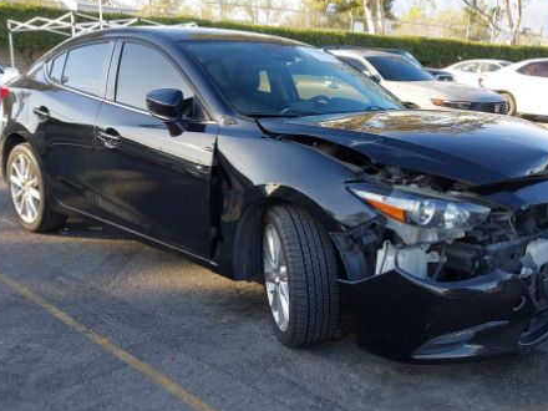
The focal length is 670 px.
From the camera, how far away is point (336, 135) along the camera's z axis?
3325 mm

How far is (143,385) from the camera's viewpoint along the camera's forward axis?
10.4 feet

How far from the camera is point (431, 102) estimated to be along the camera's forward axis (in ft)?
32.5

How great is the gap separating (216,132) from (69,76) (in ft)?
6.25

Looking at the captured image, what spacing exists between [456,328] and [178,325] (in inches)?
65.8

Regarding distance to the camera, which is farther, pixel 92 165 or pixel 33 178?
pixel 33 178

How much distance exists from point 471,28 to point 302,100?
113 feet

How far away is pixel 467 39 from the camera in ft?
115

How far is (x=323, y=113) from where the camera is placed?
3.96 metres

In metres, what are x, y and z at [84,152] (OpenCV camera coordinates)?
(-1.32, -0.37, 4.72)

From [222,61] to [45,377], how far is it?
211 cm

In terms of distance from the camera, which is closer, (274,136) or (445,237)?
(445,237)

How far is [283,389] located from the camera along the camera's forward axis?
3121 millimetres

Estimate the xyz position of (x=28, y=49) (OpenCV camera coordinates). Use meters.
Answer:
(-7.41, -4.71, 20.66)

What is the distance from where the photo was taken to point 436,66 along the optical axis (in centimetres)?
3007

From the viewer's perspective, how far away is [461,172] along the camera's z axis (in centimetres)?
294

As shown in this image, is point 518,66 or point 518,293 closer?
point 518,293

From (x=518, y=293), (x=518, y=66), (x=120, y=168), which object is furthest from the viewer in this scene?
(x=518, y=66)

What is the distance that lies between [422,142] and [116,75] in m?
2.33

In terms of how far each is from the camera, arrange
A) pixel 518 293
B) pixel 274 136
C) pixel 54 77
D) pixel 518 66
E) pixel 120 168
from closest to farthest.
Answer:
pixel 518 293 < pixel 274 136 < pixel 120 168 < pixel 54 77 < pixel 518 66

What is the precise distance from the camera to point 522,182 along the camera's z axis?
3.12 m

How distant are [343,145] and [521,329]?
3.88 feet

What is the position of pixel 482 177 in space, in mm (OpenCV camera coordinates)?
(922, -124, 2928)
